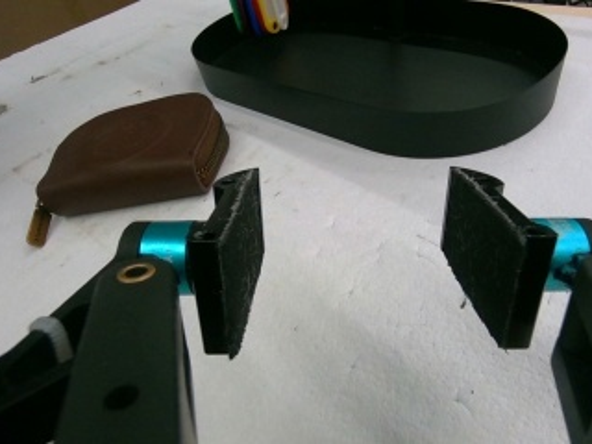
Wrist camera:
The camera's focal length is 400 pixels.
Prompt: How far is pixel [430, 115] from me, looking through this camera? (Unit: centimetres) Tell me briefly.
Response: The depth of pixel [430, 115] is 20.3cm.

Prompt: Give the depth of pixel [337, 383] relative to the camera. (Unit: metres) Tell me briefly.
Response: Pixel [337, 383] has a depth from the camera of 0.145m.

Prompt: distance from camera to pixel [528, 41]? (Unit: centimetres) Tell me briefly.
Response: From where the picture was taken, pixel [528, 41] is about 26.6cm away.

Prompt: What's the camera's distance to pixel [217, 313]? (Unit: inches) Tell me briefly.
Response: From the lens, pixel [217, 313] is about 3.3in away.

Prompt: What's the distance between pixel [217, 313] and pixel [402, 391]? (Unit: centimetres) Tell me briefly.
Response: Pixel [402, 391] lies at a distance from pixel [217, 313] of about 8.6cm.

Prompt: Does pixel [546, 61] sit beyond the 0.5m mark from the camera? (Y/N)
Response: N

